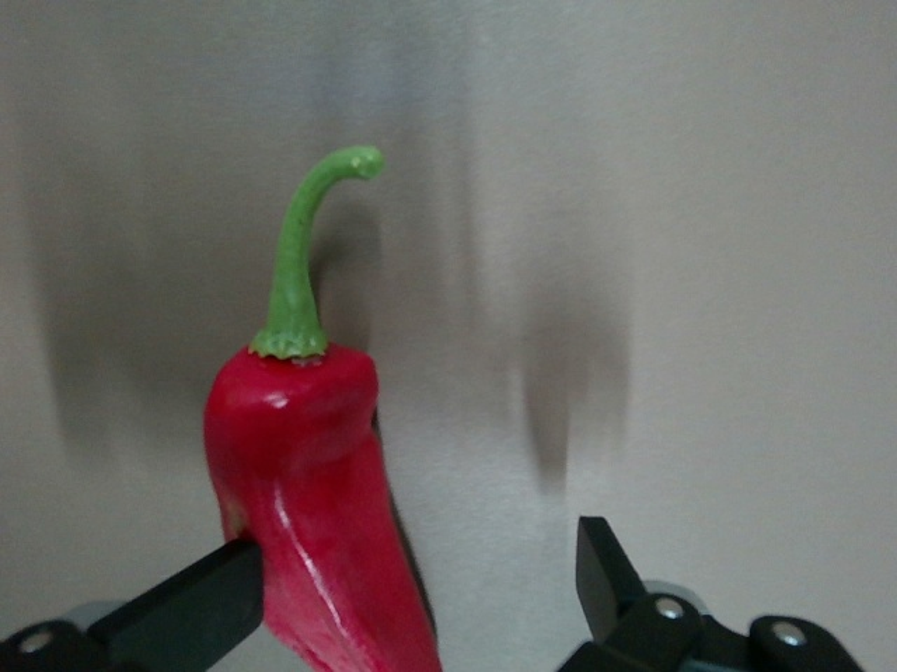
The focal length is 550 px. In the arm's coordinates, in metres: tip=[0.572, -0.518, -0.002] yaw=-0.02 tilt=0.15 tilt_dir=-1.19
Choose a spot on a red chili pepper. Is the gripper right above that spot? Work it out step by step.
Red chili pepper: at (302, 468)
Where the gripper would land: (418, 547)
Gap right in the picture ≈ -0.026 m
Gap up in the picture ≈ 0.041 m
Picture right, in the arm's axes = (cos(yaw), sin(yaw)) = (cos(-0.02), sin(-0.02)) = (1.000, -0.020)
Picture up, in the arm's axes = (-sin(yaw), cos(yaw)) = (0.020, 1.000)
Move = gap right · picture right + gap up · picture up = -0.026 · (1.000, -0.020) + 0.041 · (0.020, 1.000) = (-0.025, 0.042) m
Goal = tip + move = (0.572, -0.518) + (-0.025, 0.042) = (0.547, -0.476) m
Length of the move = √((-0.025)² + 0.042²) = 0.049 m
Lined up (within 0.02 m)? 0.049 ≥ 0.02, so no
